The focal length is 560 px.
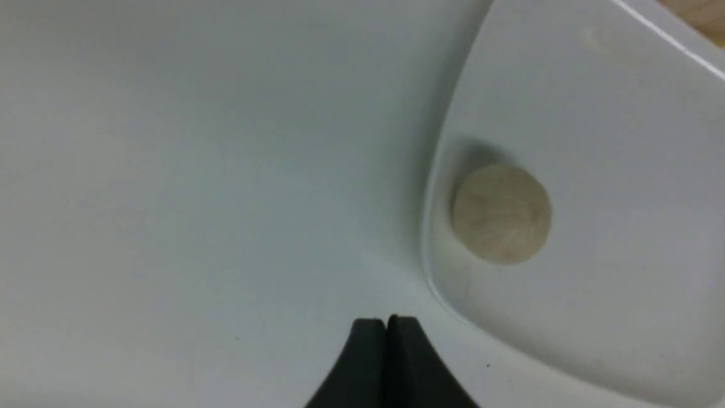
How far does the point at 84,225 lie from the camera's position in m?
0.236

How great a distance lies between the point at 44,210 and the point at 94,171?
0.025 m

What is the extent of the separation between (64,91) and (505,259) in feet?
0.705

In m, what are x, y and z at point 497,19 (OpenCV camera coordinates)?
(0.077, -0.106, 0.326)

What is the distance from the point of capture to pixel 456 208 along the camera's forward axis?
290 millimetres

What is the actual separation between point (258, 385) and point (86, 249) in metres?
0.095

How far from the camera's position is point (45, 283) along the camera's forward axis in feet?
0.751

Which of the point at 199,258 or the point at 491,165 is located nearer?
the point at 199,258

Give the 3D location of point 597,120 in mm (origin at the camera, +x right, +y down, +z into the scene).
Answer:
(144, -51, 349)

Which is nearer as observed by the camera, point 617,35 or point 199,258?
point 199,258

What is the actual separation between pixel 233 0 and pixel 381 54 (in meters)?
0.078

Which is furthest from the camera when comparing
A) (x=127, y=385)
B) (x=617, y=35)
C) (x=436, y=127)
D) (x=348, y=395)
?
(x=617, y=35)

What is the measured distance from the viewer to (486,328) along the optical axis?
30.6 centimetres

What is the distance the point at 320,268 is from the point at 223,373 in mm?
65

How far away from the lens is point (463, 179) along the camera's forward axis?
309mm

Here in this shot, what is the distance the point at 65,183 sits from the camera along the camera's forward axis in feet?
0.772

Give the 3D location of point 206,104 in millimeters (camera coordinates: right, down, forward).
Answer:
(-72, -46, 260)

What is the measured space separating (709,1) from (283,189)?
29.0 cm

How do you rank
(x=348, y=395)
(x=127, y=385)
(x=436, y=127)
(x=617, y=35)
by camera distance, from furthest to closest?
(x=617, y=35), (x=436, y=127), (x=127, y=385), (x=348, y=395)

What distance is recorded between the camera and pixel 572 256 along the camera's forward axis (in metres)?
0.332

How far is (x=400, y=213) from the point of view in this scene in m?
0.293

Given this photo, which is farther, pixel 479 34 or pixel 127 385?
pixel 479 34

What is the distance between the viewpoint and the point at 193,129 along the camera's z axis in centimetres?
25.7
